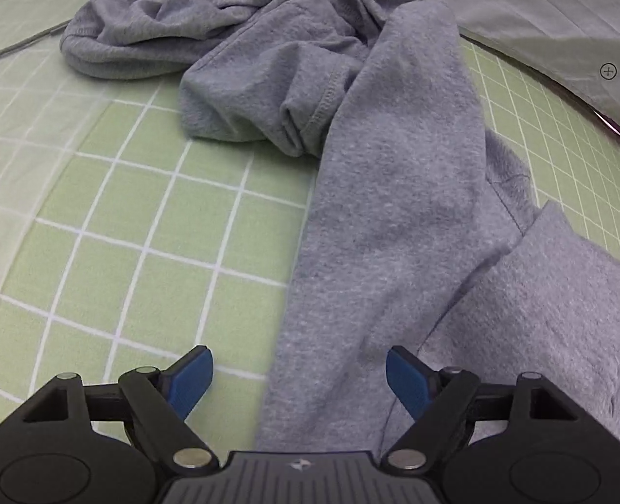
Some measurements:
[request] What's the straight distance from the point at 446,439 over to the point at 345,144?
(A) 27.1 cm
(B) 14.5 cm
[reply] B
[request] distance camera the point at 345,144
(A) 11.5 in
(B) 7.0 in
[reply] B
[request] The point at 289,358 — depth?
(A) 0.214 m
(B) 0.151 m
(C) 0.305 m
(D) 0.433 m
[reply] B
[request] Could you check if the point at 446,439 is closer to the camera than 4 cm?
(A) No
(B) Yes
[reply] A
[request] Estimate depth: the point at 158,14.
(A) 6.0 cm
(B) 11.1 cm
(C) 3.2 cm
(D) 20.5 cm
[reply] D
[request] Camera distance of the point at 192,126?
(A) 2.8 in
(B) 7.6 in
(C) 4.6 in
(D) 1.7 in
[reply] B
